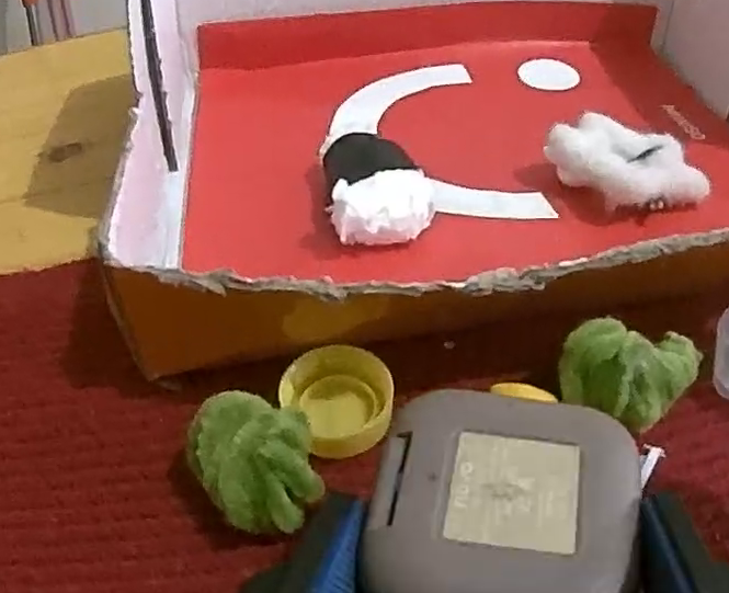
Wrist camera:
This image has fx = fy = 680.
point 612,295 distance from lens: 0.192 meters
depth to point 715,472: 0.162 meters
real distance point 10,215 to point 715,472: 0.290 meters
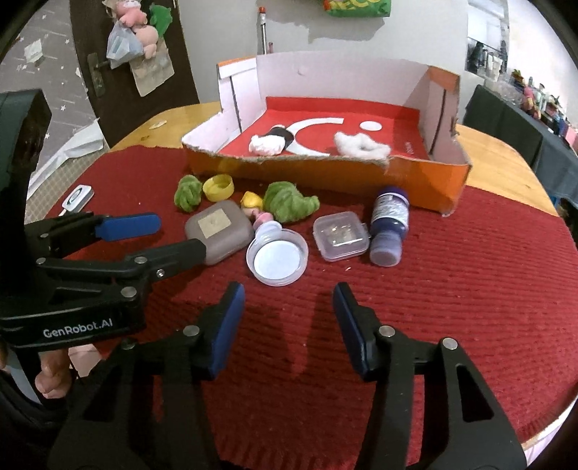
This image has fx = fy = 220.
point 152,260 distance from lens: 0.102 meters
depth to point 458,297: 0.116 meters
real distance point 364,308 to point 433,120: 0.269 meters
